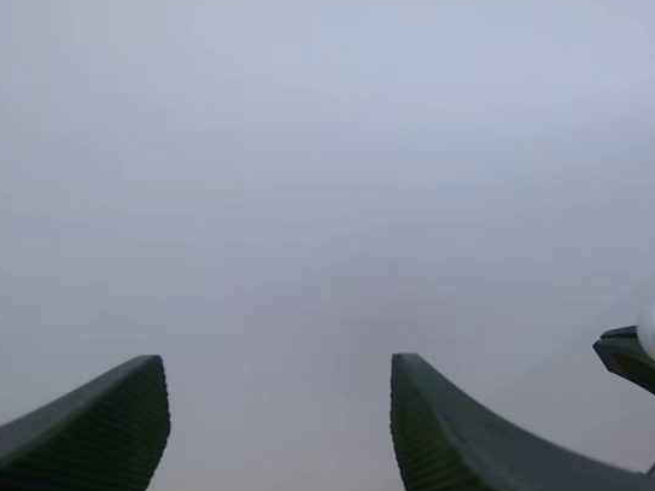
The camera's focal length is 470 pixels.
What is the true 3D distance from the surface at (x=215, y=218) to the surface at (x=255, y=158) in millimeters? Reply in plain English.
My estimate is 71 mm.
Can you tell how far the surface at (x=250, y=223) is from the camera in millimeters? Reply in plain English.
470 mm.
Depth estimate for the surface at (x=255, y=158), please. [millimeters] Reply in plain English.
Depth: 463 mm.
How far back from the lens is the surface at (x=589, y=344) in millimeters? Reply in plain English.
Its depth is about 507 mm.
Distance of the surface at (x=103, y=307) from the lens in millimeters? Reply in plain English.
The surface at (x=103, y=307) sits about 475 mm away.
